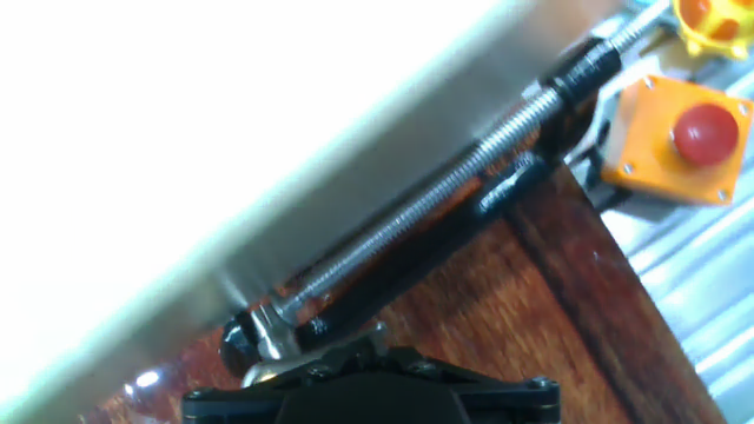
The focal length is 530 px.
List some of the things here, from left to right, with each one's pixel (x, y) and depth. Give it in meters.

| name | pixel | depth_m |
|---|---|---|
| black metal bar | [409, 262] | 0.374 |
| metal threaded rod | [547, 103] | 0.296 |
| orange emergency stop button | [705, 136] | 0.335 |

